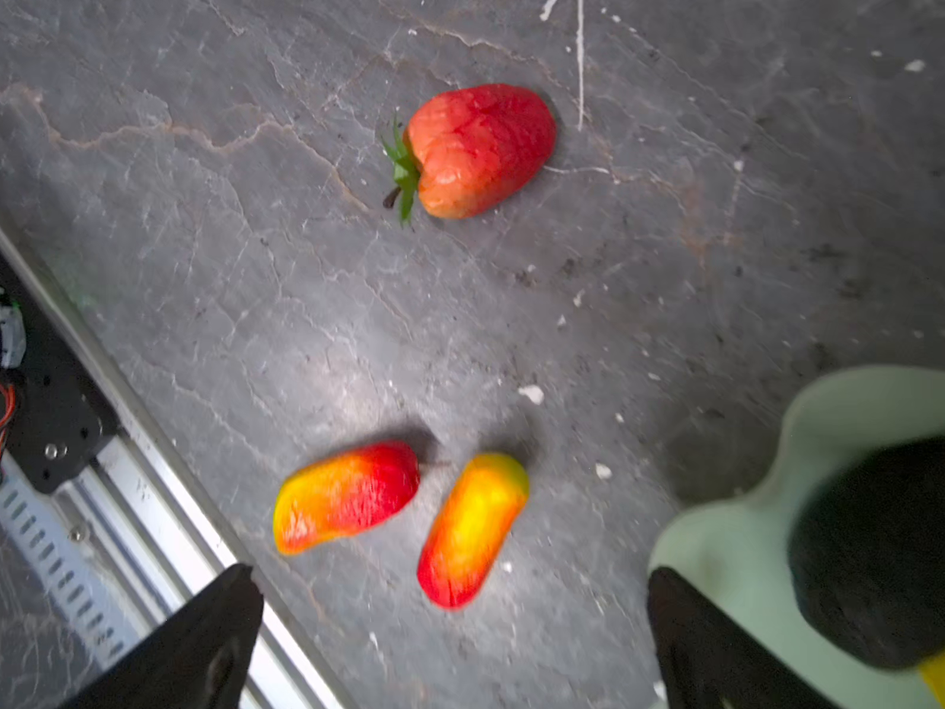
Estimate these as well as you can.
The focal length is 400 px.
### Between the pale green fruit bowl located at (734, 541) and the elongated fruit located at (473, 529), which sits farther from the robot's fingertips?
The pale green fruit bowl.

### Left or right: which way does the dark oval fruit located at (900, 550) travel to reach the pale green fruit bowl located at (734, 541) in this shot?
Left.

